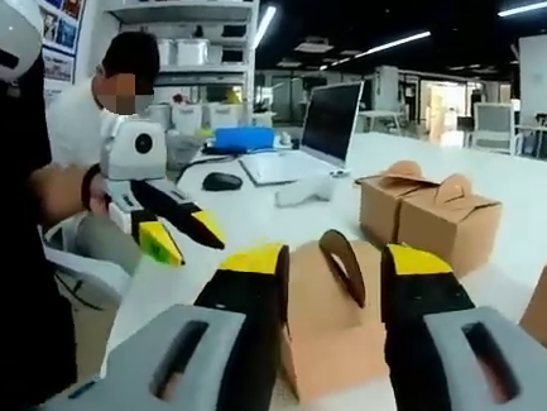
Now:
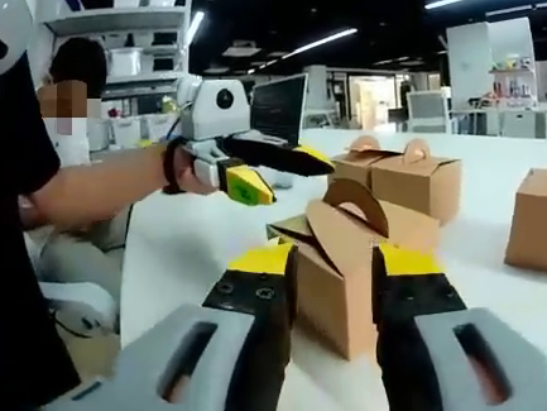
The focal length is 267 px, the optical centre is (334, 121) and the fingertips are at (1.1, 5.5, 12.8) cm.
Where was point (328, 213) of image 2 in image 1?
[316, 265]
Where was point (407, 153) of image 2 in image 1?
[443, 190]
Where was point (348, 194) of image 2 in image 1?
[336, 248]
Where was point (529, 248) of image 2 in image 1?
[544, 331]
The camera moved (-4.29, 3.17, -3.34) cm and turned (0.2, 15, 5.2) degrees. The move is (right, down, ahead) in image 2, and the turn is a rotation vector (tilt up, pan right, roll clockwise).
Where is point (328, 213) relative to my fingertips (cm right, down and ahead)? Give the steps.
In image 1: (316, 265)
Lens distortion: large, but it mostly cancels out here
With the camera's turn undone = (316, 265) rotated by (-0.2, -15, -5.2) degrees = (257, 277)
Shift in x = 257 − 328 = -71 px
Pixels from centre = 257 − 334 = -77 px
Depth = (focal length × move right − pixels from centre × move ahead) ÷ shift = (267 × (-4.29) − (-77) × (-3.34)) ÷ (-71) = (-1145.43 − 257.18) ÷ (-71) = -1402.61 ÷ (-71) = 19.8 cm
Right of the camera ≈ -0.4 cm
Down from the camera ≈ 7.1 cm
From the fingertips = (right, down, depth) − fingertips = (-0.4, 7.1, 19.8) − (1.1, 5.5, 12.8) = (-1.5, 1.6, 7.0) cm
Between the fingers? no
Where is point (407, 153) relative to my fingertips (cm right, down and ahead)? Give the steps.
In image 1: (443, 190)
Lens distortion: too large to triangulate
Depth by eye ≈ 34.4 cm
Right of the camera ≈ 9.7 cm
Down from the camera ≈ 4.2 cm
From the fingertips = (right, down, depth) − fingertips = (9.7, 4.2, 34.4) − (1.1, 5.5, 12.8) = (8.6, -1.3, 21.6) cm
Between the fingers? no
